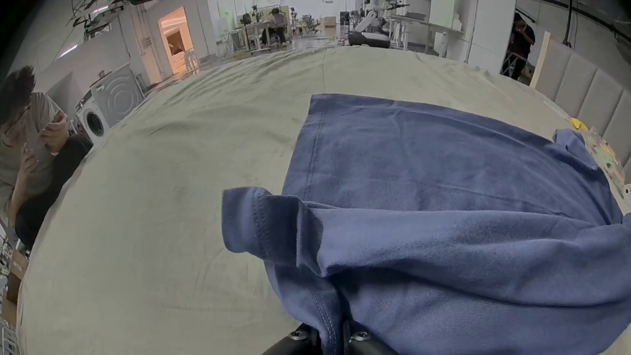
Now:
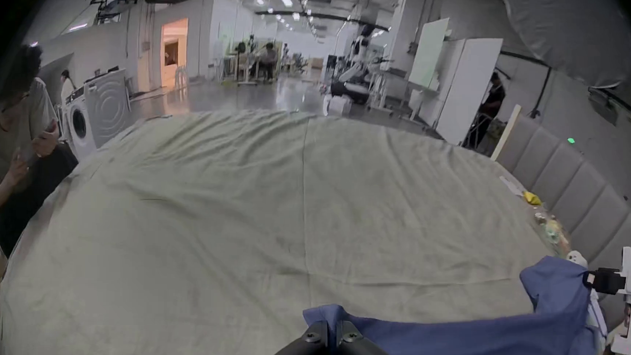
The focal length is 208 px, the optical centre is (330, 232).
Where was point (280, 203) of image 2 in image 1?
[298, 96]
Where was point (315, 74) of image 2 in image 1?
[330, 32]
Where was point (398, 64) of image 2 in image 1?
[415, 9]
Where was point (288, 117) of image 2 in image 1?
[304, 50]
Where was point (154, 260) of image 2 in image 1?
[150, 174]
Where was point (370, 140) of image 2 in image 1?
[397, 57]
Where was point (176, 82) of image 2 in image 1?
[187, 66]
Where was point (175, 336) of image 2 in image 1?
[153, 244]
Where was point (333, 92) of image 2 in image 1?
[351, 43]
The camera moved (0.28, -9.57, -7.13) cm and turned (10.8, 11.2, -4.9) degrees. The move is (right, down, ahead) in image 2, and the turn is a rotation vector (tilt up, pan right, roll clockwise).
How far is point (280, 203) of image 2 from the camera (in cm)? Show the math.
Same point in image 1: (298, 96)
Lens distortion: too large to triangulate
Estimated depth ≈ 33.8 cm
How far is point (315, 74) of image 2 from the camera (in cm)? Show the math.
Same point in image 1: (330, 32)
Lens distortion: too large to triangulate
Estimated depth ≈ 514.9 cm
